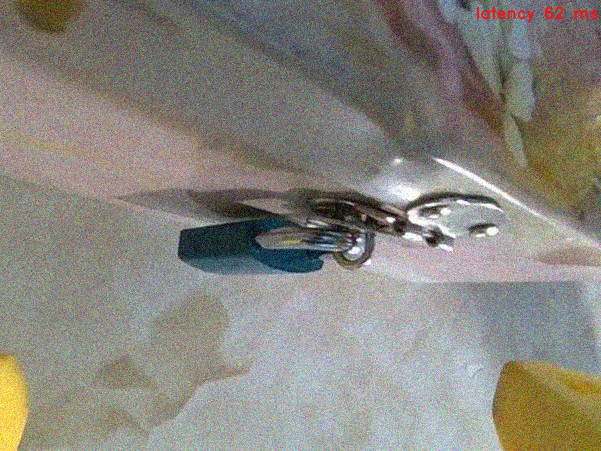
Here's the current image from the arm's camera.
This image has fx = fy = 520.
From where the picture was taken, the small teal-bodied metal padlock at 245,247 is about 10.0 cm away.
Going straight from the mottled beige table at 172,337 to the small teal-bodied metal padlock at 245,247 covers 4.6 cm.
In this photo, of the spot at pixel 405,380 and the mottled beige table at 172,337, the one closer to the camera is the mottled beige table at 172,337.
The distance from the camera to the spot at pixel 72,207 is 11.6 cm.
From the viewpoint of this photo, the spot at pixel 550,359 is 31.6 cm away.
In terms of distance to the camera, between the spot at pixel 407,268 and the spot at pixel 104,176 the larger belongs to the spot at pixel 407,268.
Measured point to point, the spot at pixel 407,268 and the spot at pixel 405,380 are 5.4 cm apart.
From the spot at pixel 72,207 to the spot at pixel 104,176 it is 2.6 cm.
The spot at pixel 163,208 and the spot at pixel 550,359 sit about 27.7 cm from each other.
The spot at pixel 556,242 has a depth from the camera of 11.0 cm.
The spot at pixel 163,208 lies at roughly 11.8 cm from the camera.
